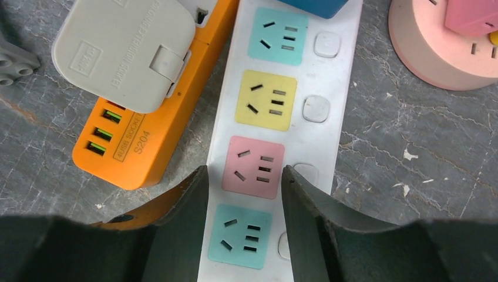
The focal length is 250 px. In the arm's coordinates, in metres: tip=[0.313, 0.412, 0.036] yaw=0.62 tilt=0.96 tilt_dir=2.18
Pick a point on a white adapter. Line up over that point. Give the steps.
White adapter: at (123, 40)
Going straight down, the gripper lands at: (245, 170)
Error right in the picture ≈ -0.059 m
Error up in the picture ≈ 0.064 m
Picture right, in the arm's axes = (cos(yaw), sin(yaw)) = (cos(0.62), sin(0.62)) = (0.814, 0.581)
Picture up, in the arm's axes = (-sin(yaw), cos(yaw)) = (-0.581, 0.814)
Move = error right × picture right + error up × picture up = -0.059 × (0.814, 0.581) + 0.064 × (-0.581, 0.814) = (-0.085, 0.018) m
New position = tip + move = (0.313, 0.412) + (-0.085, 0.018) = (0.228, 0.430) m
Length of the move = √((-0.085)² + 0.018²) = 0.087 m
Lined up before the move (within 0.02 m)? 0.087 ≥ 0.02, so no
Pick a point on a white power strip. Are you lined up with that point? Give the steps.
White power strip: at (277, 129)
Going straight down, the gripper lands at: (245, 170)
Error right in the picture ≈ 0.020 m
Error up in the picture ≈ 0.025 m
Picture right, in the arm's axes = (cos(yaw), sin(yaw)) = (cos(0.62), sin(0.62)) = (0.814, 0.581)
Picture up, in the arm's axes = (-sin(yaw), cos(yaw)) = (-0.581, 0.814)
Move = error right × picture right + error up × picture up = 0.020 × (0.814, 0.581) + 0.025 × (-0.581, 0.814) = (0.002, 0.032) m
New position = tip + move = (0.313, 0.412) + (0.002, 0.032) = (0.315, 0.444) m
Length of the move = √(0.002² + 0.032²) = 0.032 m
Lined up (within 0.02 m)? 0.032 ≥ 0.02, so no
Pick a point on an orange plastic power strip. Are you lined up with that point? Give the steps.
Orange plastic power strip: at (125, 146)
Going straight down, the gripper lands at: (245, 170)
Error right in the picture ≈ -0.073 m
Error up in the picture ≈ 0.015 m
Picture right, in the arm's axes = (cos(yaw), sin(yaw)) = (cos(0.62), sin(0.62)) = (0.814, 0.581)
Picture up, in the arm's axes = (-sin(yaw), cos(yaw)) = (-0.581, 0.814)
Move = error right × picture right + error up × picture up = -0.073 × (0.814, 0.581) + 0.015 × (-0.581, 0.814) = (-0.068, -0.030) m
New position = tip + move = (0.313, 0.412) + (-0.068, -0.030) = (0.245, 0.382) m
Length of the move = √((-0.068)² + (-0.030)²) = 0.074 m
Lined up (within 0.02 m)? 0.074 ≥ 0.02, so no
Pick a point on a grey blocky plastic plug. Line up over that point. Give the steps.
Grey blocky plastic plug: at (19, 61)
Going straight down, the gripper lands at: (245, 170)
Error right in the picture ≈ -0.157 m
Error up in the picture ≈ 0.076 m
Picture right, in the arm's axes = (cos(yaw), sin(yaw)) = (cos(0.62), sin(0.62)) = (0.814, 0.581)
Picture up, in the arm's axes = (-sin(yaw), cos(yaw)) = (-0.581, 0.814)
Move = error right × picture right + error up × picture up = -0.157 × (0.814, 0.581) + 0.076 × (-0.581, 0.814) = (-0.172, -0.029) m
New position = tip + move = (0.313, 0.412) + (-0.172, -0.029) = (0.141, 0.383) m
Length of the move = √((-0.172)² + (-0.029)²) = 0.174 m
Lined up before the move (within 0.02 m)? 0.174 ≥ 0.02, so no
